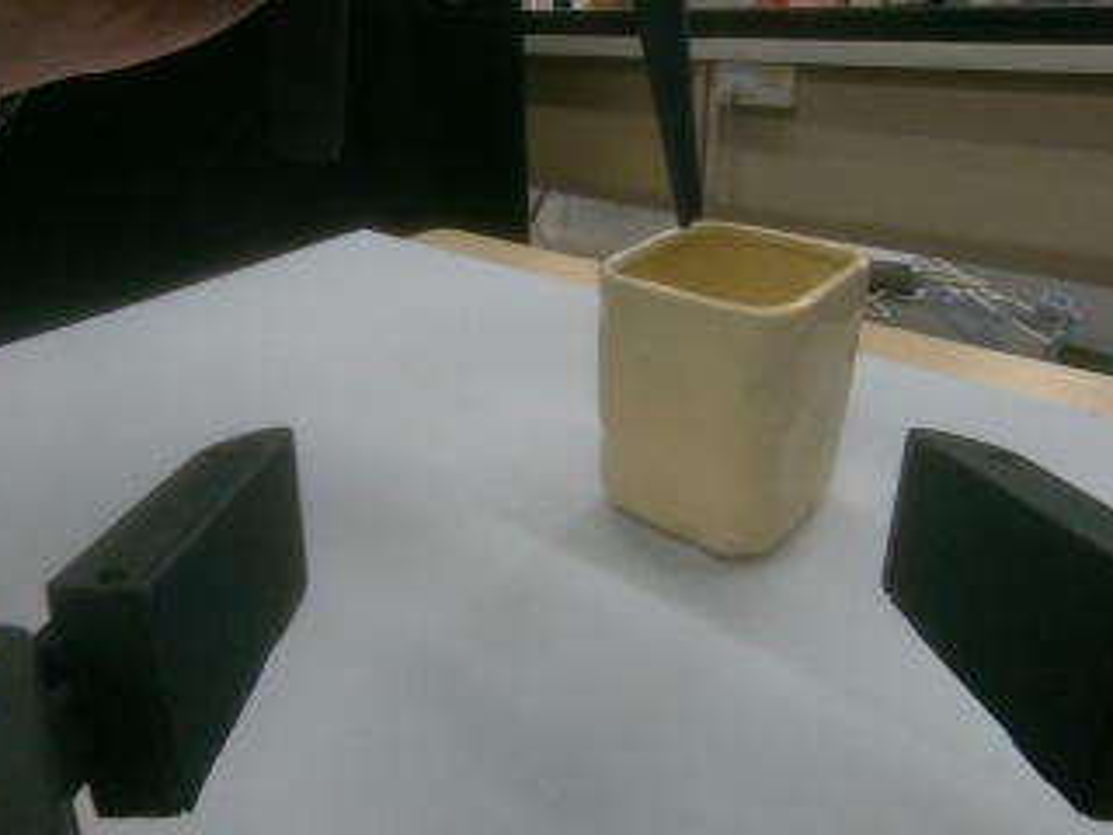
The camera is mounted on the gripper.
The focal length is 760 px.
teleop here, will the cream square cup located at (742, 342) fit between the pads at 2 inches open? no
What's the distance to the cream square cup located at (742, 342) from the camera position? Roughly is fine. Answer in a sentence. The range from the camera to the cream square cup located at (742, 342) is 25 centimeters.
